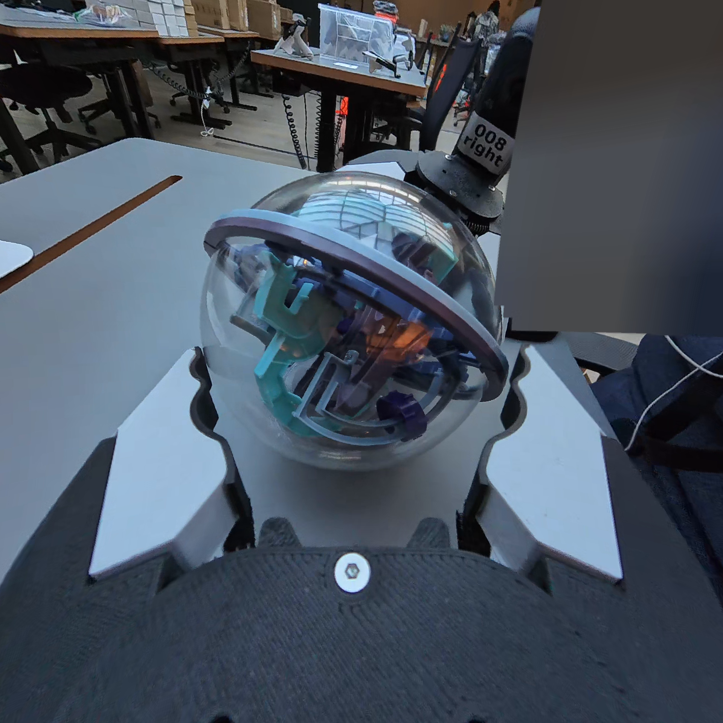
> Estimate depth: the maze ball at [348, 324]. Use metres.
About 0.113m.
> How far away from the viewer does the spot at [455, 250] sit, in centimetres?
Its depth is about 12.6cm.
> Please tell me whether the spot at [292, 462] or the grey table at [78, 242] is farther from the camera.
The grey table at [78, 242] is farther.
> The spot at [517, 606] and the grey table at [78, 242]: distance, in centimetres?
roughly 50.0cm
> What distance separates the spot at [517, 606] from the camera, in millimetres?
Estimated at 46mm.
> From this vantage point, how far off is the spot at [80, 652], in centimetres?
About 4.5cm.
